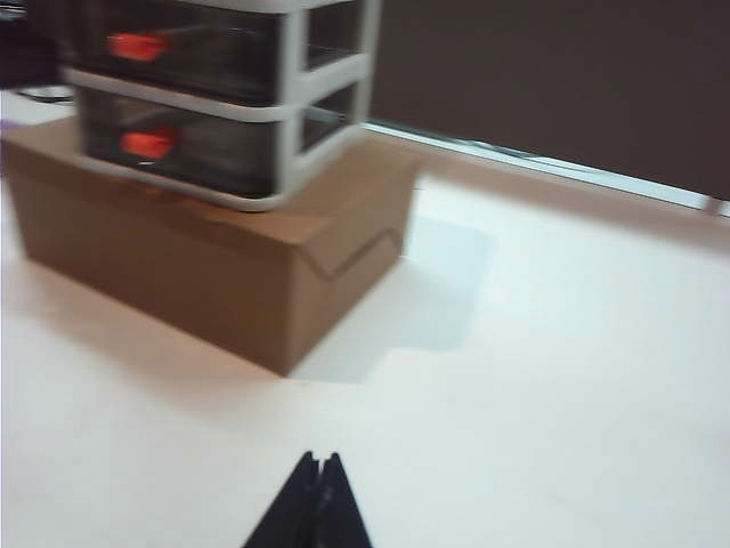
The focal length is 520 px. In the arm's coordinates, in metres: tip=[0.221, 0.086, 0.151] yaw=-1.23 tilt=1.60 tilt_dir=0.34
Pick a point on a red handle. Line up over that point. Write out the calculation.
Red handle: at (145, 46)
Where the gripper would land: below the picture
Gap right in the picture ≈ -0.114 m
Gap up in the picture ≈ 0.218 m
Picture right, in the arm's axes = (cos(yaw), sin(yaw)) = (cos(-1.23), sin(-1.23)) = (0.334, -0.942)
Picture up, in the arm's axes = (-sin(yaw), cos(yaw)) = (0.942, 0.334)
Move = gap right × picture right + gap up × picture up = -0.114 × (0.334, -0.942) + 0.218 × (0.942, 0.334) = (0.167, 0.180) m
Target = tip + move = (0.221, 0.086) + (0.167, 0.180) = (0.388, 0.266) m
Distance to move = √(0.167² + 0.180²) = 0.246 m
Lined up before the move (within 0.02 m)? 0.246 ≥ 0.02, so no
